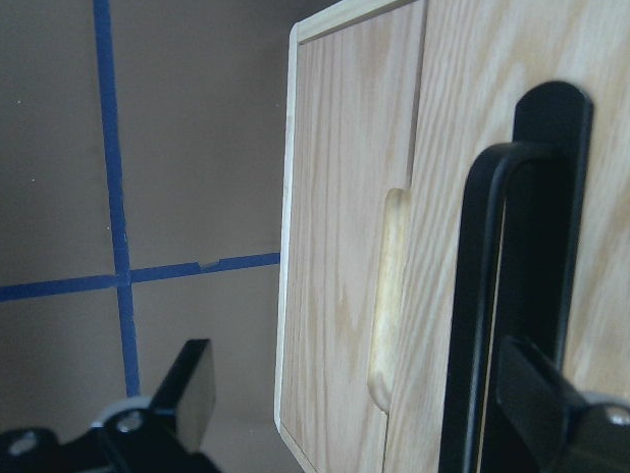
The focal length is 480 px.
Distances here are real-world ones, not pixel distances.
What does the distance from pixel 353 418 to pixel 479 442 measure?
0.141 meters

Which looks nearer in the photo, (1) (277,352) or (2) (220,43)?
(2) (220,43)

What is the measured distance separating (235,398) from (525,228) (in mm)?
310

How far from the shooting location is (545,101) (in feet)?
0.530

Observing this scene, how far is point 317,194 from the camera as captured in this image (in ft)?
1.078

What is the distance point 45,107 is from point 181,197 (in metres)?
0.101

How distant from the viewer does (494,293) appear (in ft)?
0.498

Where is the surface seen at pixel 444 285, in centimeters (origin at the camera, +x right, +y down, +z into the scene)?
(5.6, 2.1, 20.5)

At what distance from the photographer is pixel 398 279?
249 mm

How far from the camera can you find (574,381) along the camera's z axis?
0.521 ft

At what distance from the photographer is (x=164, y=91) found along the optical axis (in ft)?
1.080

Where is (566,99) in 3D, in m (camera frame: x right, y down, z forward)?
(0.082, -0.045, 0.155)

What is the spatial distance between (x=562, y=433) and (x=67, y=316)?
321 millimetres

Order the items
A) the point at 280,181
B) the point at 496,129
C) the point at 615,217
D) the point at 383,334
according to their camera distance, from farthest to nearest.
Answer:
1. the point at 280,181
2. the point at 383,334
3. the point at 496,129
4. the point at 615,217

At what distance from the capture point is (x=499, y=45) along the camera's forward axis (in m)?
0.179

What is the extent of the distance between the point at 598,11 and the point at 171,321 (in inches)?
12.75

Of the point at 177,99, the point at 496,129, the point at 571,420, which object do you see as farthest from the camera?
the point at 177,99

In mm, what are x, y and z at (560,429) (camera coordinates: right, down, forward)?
(56, 44, 108)

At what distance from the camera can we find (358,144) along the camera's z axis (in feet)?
0.897

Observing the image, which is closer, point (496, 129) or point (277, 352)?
point (496, 129)

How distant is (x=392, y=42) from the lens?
0.239 m

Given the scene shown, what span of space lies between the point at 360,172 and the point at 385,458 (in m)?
0.156

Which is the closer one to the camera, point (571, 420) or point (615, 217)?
point (571, 420)
